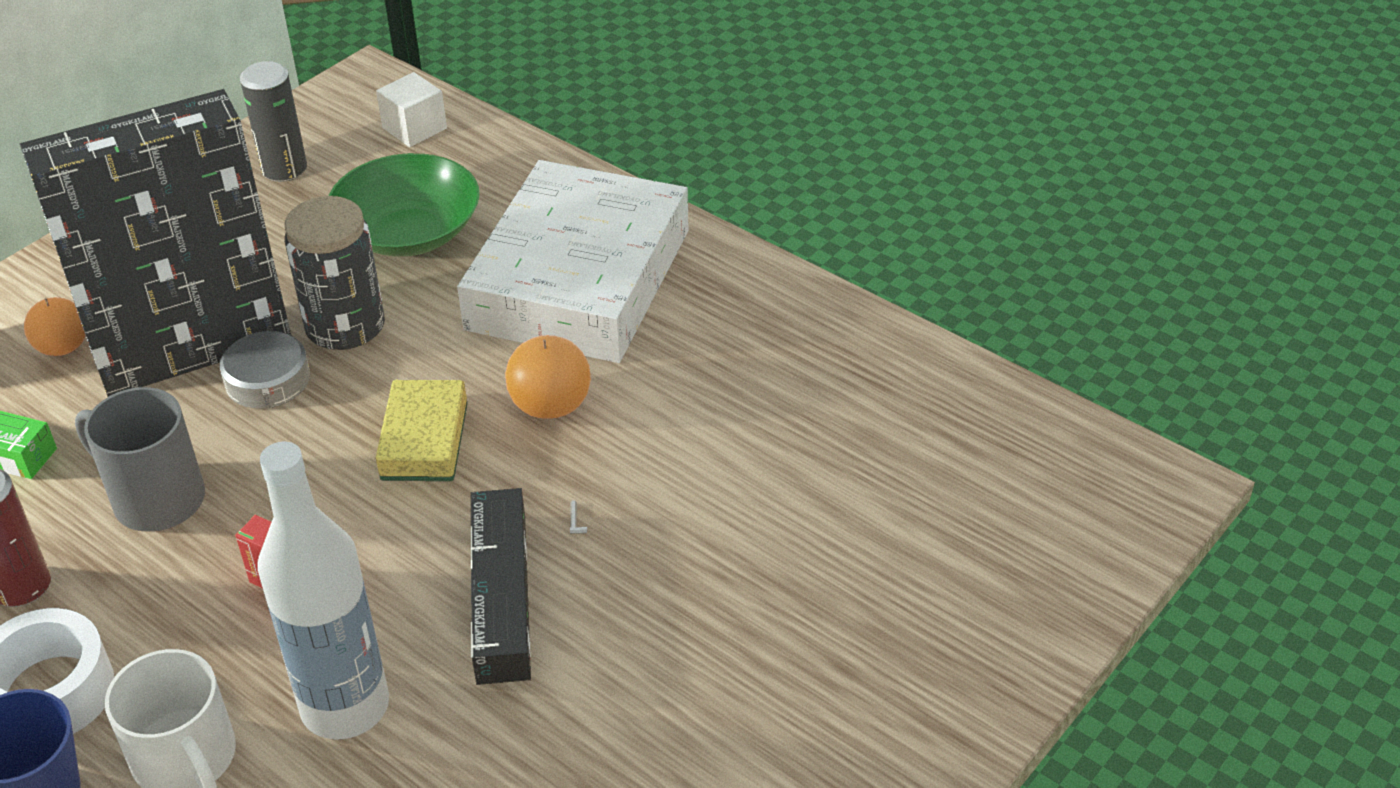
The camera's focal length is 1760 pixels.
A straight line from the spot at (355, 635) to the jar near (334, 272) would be 0.47m long.
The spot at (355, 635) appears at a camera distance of 1.40m.
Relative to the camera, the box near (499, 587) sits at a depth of 1.53m.
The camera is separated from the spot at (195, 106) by 1.65m.
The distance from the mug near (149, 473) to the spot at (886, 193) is 2.02m.
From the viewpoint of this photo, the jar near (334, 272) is 1.74m away.
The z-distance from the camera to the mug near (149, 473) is 1.59m.
